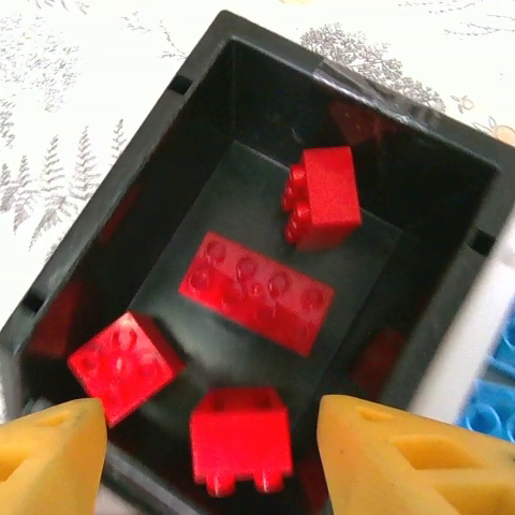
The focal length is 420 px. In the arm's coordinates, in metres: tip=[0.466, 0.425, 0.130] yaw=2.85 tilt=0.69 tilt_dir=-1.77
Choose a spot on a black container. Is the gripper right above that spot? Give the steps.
Black container: pixel (252, 99)
Spot straight below the gripper: (224, 395)
Offset right in the image ≈ 0.016 m
Offset up in the image ≈ 0.118 m
Image right, in the arm's axes = (cos(yaw), sin(yaw)) = (cos(2.85), sin(2.85)) = (-0.958, 0.287)
Image up, in the arm's axes = (-sin(yaw), cos(yaw)) = (-0.287, -0.958)
Move = offset right × image right + offset up × image up = 0.016 × (-0.958, 0.287) + 0.118 × (-0.287, -0.958) = (-0.049, -0.108) m
Goal = tip + move = (0.466, 0.425) + (-0.049, -0.108) = (0.417, 0.317) m
Length of the move = √((-0.049)² + (-0.108)²) = 0.119 m
Lined up (within 0.02 m)? 0.119 ≥ 0.02, so no
